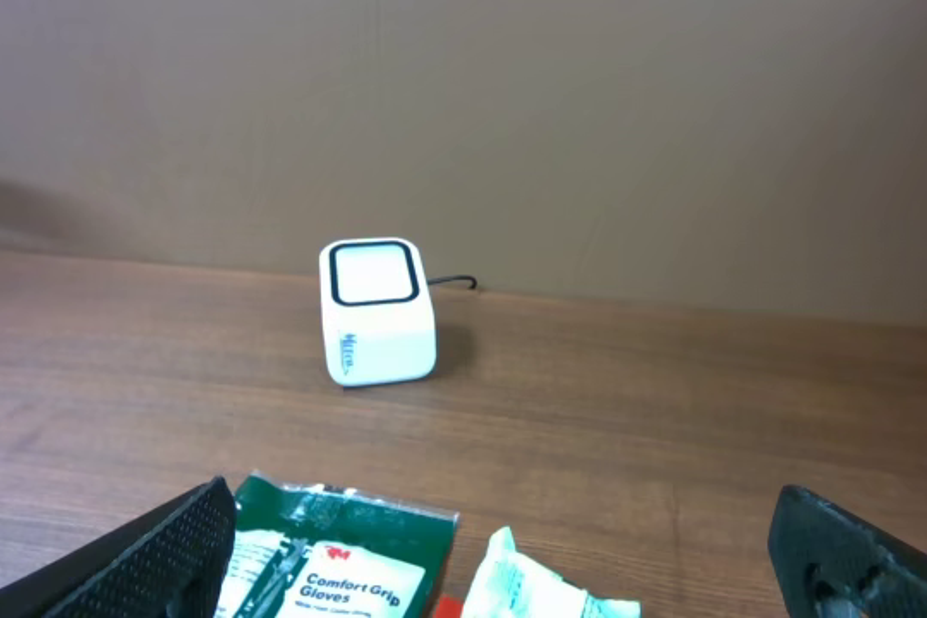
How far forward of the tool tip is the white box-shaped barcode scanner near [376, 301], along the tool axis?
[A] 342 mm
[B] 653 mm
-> A
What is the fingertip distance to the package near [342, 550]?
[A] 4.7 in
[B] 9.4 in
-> B
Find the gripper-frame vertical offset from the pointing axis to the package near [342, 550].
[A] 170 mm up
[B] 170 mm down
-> B
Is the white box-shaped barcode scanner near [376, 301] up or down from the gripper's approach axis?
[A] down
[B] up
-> A
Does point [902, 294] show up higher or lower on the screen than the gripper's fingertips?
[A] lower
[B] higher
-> B
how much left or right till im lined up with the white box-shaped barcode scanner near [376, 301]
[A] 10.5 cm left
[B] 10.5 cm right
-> A
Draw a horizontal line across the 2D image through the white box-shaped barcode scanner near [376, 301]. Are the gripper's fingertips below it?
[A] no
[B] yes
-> B
